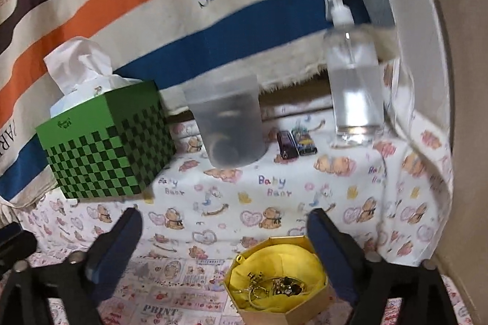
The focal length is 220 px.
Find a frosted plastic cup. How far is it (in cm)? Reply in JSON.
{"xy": [228, 124], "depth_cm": 25.8}
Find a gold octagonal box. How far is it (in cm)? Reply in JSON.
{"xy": [276, 285], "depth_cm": 22.3}
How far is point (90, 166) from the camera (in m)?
0.265
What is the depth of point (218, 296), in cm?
24.7
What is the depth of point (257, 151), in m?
0.277
